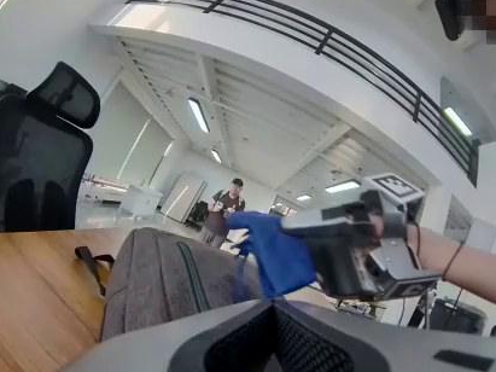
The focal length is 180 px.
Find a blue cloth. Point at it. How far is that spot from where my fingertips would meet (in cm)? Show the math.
Where the fingertips would meet: at (283, 292), depth ≈ 11.0 cm
Blue cloth: at (285, 266), depth ≈ 19.7 cm
Forward = object depth - fingertip depth = 19.7 - 11.0 = 8.7 cm
Right of the fingertips ≈ 0.8 cm
Down from the fingertips ≈ 1.1 cm
Distance = sqrt(forward^2 + right^2 + down^2) = sqrt(8.7^2 + 0.8^2 + 1.1^2) = 8.8 cm
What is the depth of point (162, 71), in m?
2.52
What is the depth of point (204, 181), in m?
4.83
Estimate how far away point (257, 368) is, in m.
0.08
